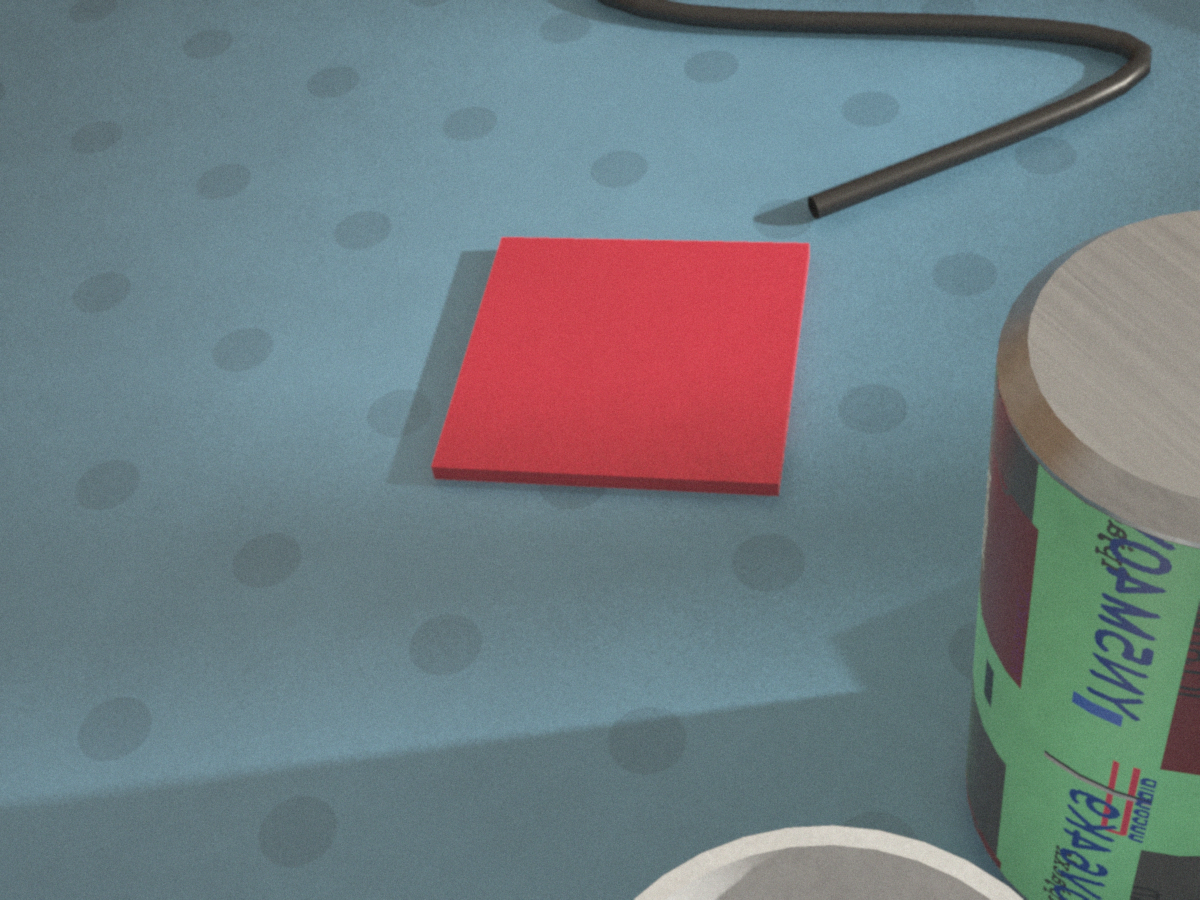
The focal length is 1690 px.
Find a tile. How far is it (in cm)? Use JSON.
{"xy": [630, 366], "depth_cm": 41.2}
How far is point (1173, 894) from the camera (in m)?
0.283
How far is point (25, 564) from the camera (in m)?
0.399
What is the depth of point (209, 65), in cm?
53.0
